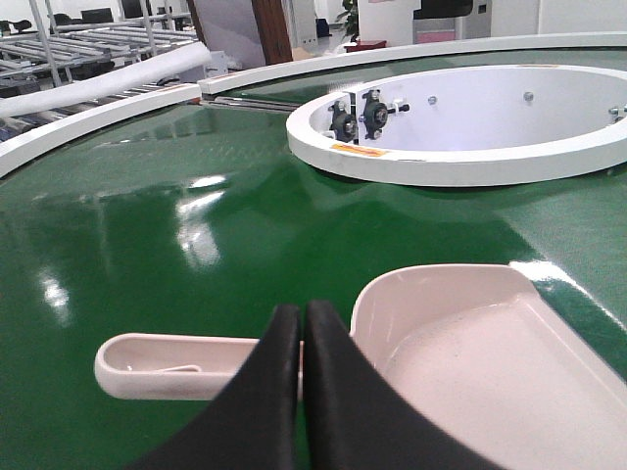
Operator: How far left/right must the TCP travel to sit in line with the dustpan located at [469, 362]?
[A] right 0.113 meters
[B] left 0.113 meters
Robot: A
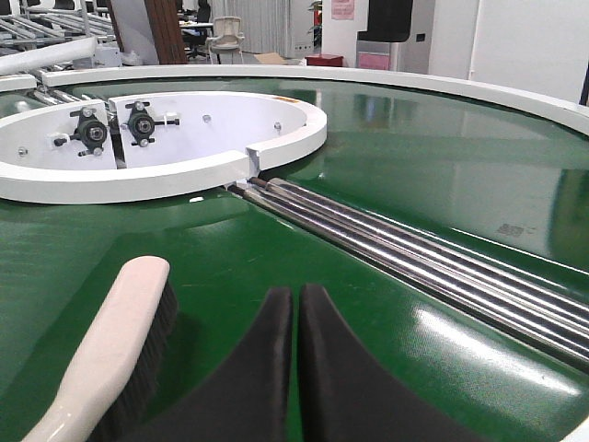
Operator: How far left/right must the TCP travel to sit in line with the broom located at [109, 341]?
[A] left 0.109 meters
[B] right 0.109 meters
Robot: A
